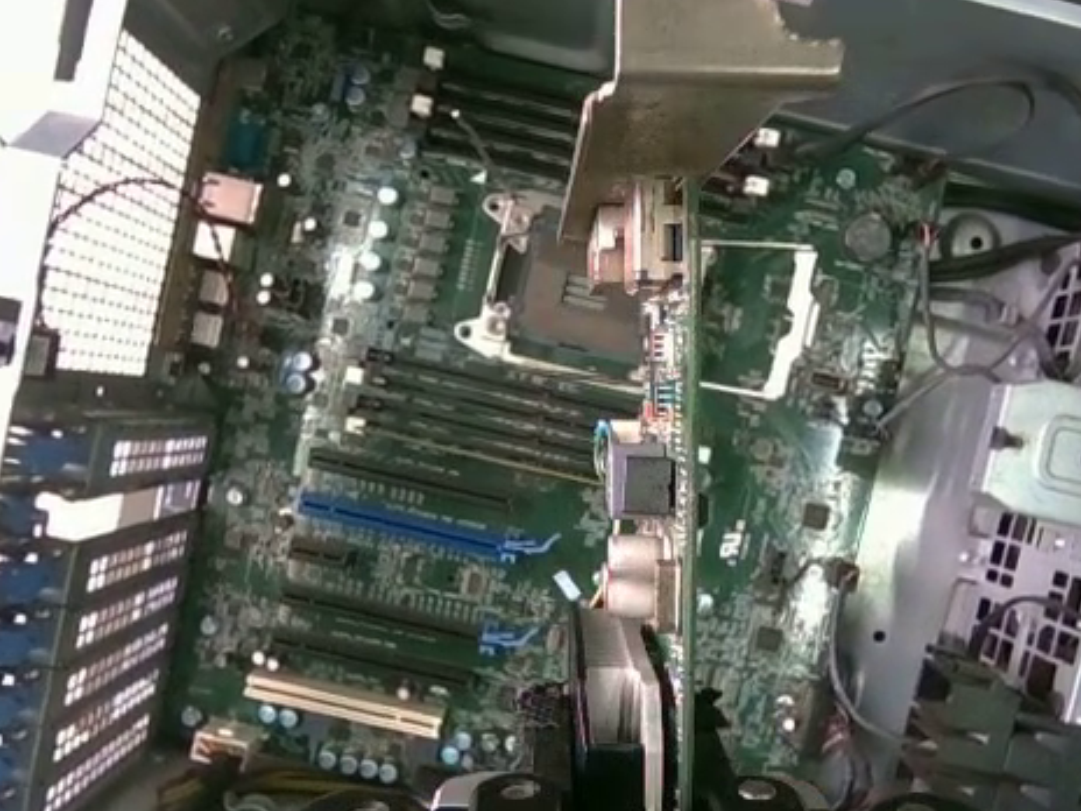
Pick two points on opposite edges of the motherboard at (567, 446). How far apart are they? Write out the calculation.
Physical span ≈ 29.6 cm
Opposite edges: (202, 374), (865, 505)
Span in the image = sqrt((865 - 202)^2 + (505 - 374)^2) = 676 px
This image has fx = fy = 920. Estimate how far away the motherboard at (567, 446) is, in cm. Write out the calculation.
Distance from the camera = focal length * physical span / span in the image = 920 * 29.6 / 676 = 40.3 cm
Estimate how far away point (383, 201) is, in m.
0.39
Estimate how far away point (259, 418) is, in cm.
40.2
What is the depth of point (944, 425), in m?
0.41
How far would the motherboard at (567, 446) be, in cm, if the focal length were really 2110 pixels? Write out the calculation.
Distance from the camera = focal length * physical span / span in the image = 2110 * 29.6 / 676 = 92.4 cm
